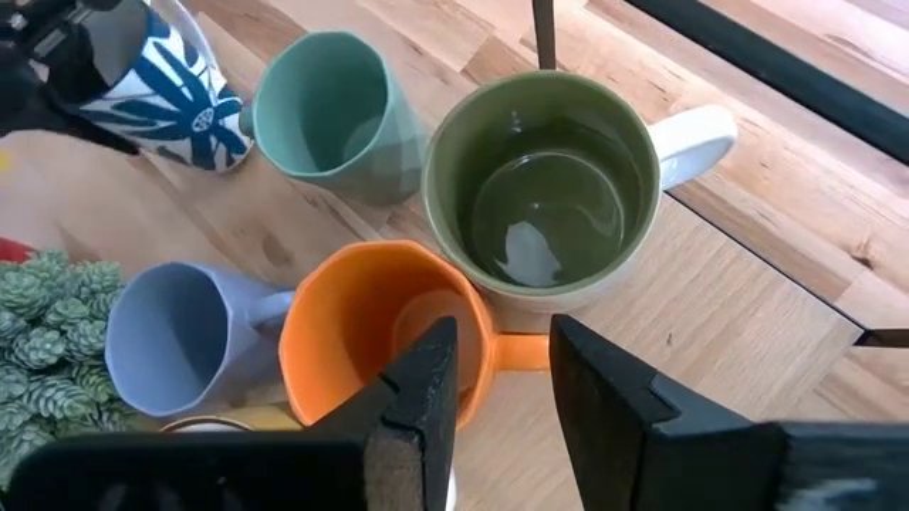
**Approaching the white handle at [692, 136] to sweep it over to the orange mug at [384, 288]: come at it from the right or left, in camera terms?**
right

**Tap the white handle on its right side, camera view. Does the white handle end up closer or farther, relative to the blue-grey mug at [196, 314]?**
closer

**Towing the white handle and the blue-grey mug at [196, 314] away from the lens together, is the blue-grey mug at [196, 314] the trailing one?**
no

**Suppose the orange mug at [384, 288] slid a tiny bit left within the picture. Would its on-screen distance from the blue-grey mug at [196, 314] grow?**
no

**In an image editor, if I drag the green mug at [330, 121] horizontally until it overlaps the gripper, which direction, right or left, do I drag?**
right

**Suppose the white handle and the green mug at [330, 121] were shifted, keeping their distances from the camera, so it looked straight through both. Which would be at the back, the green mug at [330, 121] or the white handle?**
the green mug

